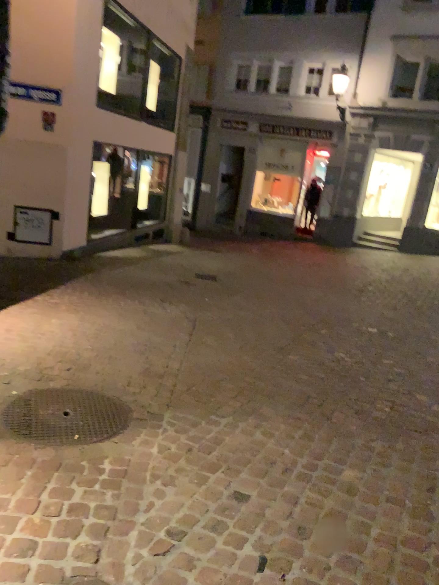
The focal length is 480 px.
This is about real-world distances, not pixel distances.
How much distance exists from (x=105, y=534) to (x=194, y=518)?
349mm

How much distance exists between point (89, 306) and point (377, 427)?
3.18m

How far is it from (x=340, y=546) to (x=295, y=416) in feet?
3.61

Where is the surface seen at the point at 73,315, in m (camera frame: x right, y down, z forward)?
(-1.37, 0.28, 4.56)

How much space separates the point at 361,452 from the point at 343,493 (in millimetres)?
410

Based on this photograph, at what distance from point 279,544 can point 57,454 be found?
3.64ft

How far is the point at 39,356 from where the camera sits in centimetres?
346

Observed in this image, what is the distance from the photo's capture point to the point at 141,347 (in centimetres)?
396

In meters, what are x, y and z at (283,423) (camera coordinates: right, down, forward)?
(0.38, 0.79, 2.80)

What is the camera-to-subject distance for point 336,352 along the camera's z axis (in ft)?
13.6

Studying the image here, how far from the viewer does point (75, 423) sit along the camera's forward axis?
2629mm

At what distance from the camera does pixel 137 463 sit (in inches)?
90.3

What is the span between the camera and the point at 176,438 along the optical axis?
101 inches

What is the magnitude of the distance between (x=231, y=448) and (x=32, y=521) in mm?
1017

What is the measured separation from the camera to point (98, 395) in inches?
118

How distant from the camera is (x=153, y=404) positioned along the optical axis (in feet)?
9.79

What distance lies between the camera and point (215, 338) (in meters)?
4.40

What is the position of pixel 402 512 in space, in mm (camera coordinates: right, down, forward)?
(766, 942, 2020)
